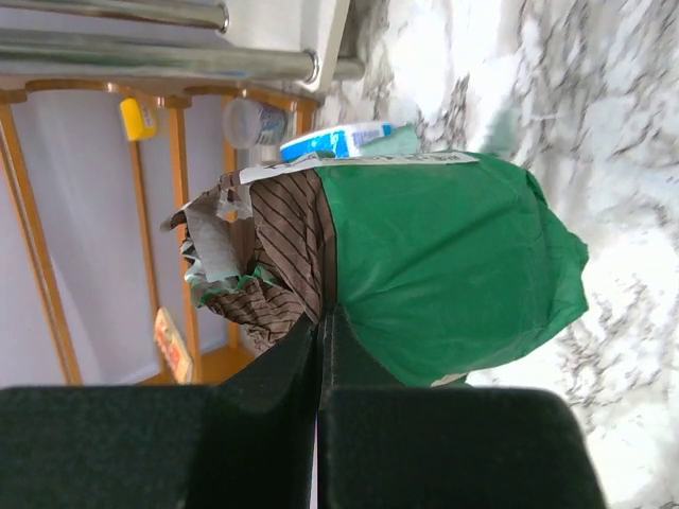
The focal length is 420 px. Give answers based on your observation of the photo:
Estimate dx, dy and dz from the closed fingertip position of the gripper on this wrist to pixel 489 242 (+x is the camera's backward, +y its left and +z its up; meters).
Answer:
(-0.010, -0.063, 0.025)

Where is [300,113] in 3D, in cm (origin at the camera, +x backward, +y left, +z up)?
(-47.6, 4.9, 16.7)

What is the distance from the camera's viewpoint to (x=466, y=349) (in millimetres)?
152

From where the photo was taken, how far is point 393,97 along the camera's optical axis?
409mm

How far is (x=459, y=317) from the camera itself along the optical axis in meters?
0.15

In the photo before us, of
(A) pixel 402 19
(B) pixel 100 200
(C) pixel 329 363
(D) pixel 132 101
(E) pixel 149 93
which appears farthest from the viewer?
(B) pixel 100 200

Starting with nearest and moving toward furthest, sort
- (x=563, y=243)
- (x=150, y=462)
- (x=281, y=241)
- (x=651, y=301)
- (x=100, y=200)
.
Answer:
(x=150, y=462) → (x=281, y=241) → (x=563, y=243) → (x=651, y=301) → (x=100, y=200)

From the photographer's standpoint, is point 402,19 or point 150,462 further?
point 402,19

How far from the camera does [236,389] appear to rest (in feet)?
0.24

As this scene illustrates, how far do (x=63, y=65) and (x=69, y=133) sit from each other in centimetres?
25.6

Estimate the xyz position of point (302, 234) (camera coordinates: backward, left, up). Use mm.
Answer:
(-136, 13, 8)

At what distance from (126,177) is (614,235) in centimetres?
54.4

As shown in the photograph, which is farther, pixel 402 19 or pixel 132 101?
pixel 132 101

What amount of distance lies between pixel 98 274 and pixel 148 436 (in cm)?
63.2

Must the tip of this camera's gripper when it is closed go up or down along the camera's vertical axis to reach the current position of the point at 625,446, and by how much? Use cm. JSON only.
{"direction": "down", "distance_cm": 13.5}

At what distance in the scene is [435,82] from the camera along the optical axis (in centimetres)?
37.2

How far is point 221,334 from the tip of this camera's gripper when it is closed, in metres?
0.69

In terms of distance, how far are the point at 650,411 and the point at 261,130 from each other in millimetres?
475

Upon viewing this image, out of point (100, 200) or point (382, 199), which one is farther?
point (100, 200)

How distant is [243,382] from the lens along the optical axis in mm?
78

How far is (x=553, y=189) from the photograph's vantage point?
0.33 meters

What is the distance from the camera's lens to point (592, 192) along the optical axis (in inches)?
12.03

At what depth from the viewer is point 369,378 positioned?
0.08 metres

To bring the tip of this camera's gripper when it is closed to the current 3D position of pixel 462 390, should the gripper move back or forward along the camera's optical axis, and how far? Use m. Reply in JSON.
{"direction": "back", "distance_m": 0.115}

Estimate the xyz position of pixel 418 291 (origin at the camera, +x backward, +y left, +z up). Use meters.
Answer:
(-0.145, -0.026, -0.011)

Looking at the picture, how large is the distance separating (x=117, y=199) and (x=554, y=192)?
0.51 m

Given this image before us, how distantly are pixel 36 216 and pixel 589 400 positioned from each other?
1.775 ft
